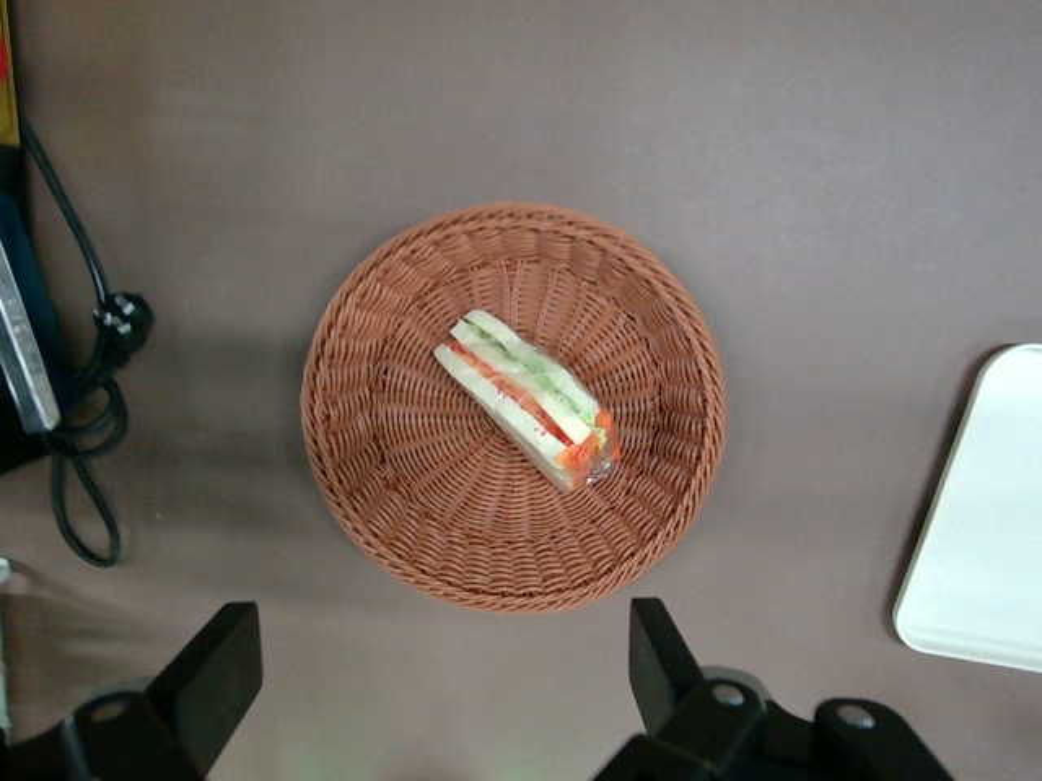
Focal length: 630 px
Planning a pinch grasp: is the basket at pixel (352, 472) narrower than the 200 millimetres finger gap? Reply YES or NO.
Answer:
NO.
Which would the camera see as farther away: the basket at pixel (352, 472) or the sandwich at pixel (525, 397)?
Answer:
basket
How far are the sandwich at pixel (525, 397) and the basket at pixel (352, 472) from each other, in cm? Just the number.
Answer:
16.0
